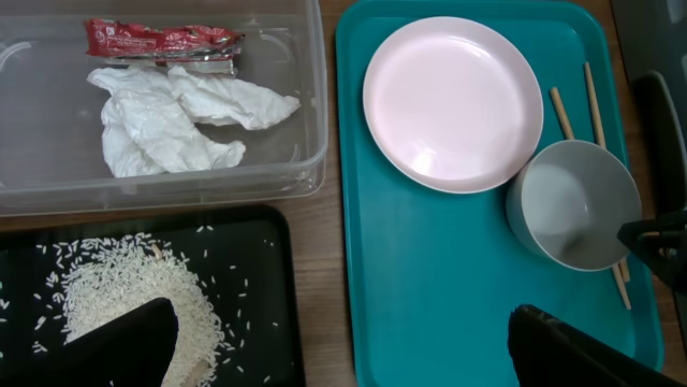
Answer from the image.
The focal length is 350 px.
If you measured the white tissue at (220, 100) with a tape, what would you get along its longest side? -> About 0.099 m.
